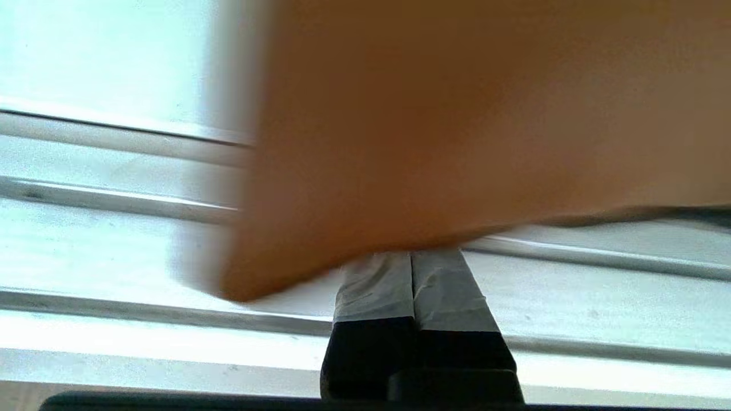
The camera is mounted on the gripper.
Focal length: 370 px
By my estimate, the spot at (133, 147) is 5.7 inches from the camera.
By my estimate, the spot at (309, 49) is 5.2 inches from the camera.
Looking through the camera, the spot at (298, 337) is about 5.8 inches away.
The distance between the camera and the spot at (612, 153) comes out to 5.9 inches.
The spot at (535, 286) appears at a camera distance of 6.3 inches.
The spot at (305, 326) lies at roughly 5.8 inches from the camera.
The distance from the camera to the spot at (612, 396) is 6.2 inches.
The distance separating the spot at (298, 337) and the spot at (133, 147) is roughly 3.9 inches.
